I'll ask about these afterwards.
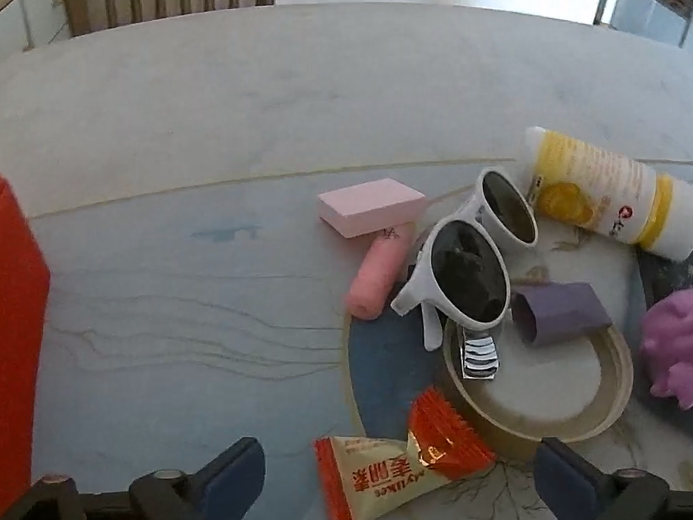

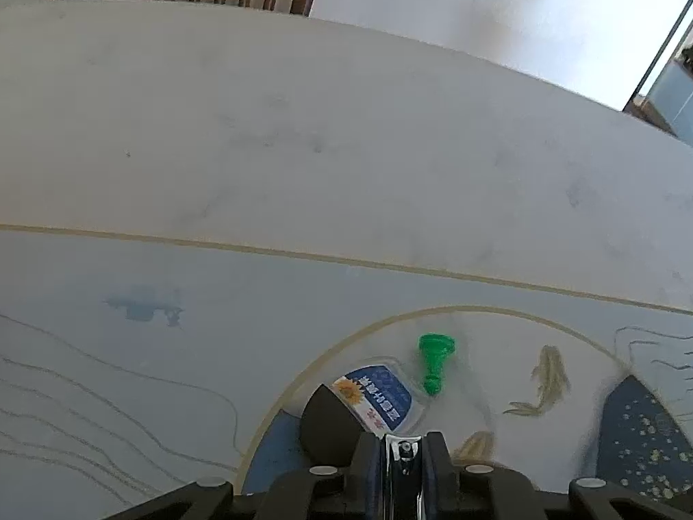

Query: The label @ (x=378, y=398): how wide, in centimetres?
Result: around 2.9 centimetres
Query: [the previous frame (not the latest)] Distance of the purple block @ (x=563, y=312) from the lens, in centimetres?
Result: around 18.8 centimetres
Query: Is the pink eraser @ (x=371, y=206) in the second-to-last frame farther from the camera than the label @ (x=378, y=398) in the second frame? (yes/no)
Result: yes
